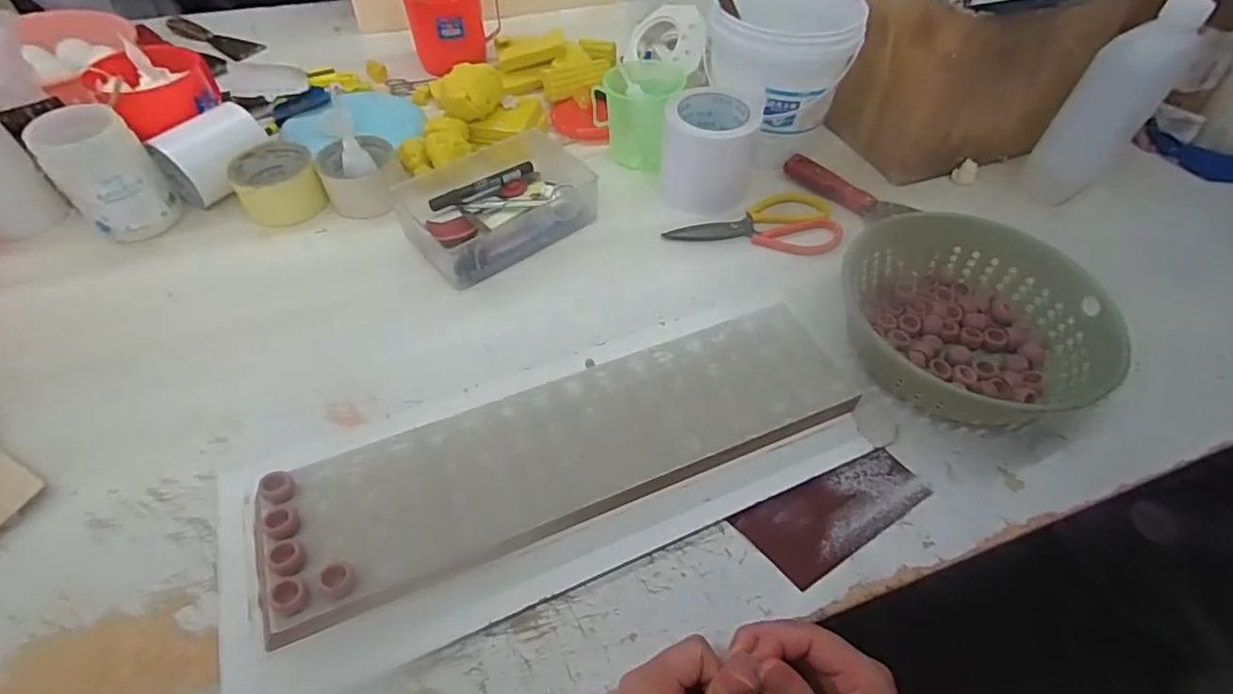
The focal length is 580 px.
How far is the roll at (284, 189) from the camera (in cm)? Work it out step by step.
Edge pixels: (260, 143), (293, 225)
Real span ≈ 10.2 cm
Span in pixels = sqrt((293 - 260)^2 + (225 - 143)^2) = 88 px
Distance from the camera = focal length * real span / span in pixels = 580 * 10.2 / 88 = 67.2 cm
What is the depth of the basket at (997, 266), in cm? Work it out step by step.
Edge pixels: (846, 328), (1128, 328)
Real span ≈ 26.3 cm
Span in pixels = 1128 - 846 = 282 px
Distance from the camera = focal length * real span / span in pixels = 580 * 26.3 / 282 = 54.1 cm
